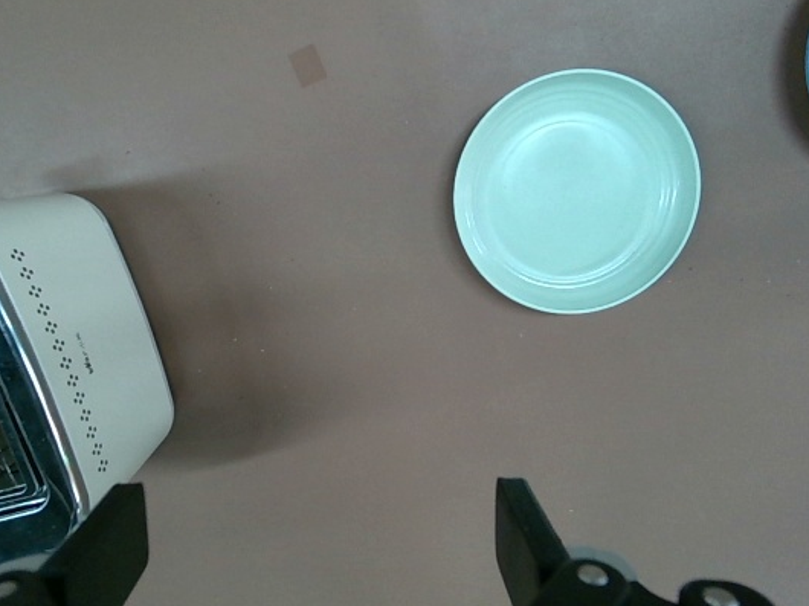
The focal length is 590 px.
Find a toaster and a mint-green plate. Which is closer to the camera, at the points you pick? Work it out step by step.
Toaster: pixel (6, 306), depth ≈ 36.7 cm
Mint-green plate: pixel (576, 199), depth ≈ 49.9 cm
Comparison: 36.7 < 49.9
Closer to the camera: toaster
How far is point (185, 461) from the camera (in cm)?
57.7
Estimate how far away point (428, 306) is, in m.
0.532
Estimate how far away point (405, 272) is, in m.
0.527
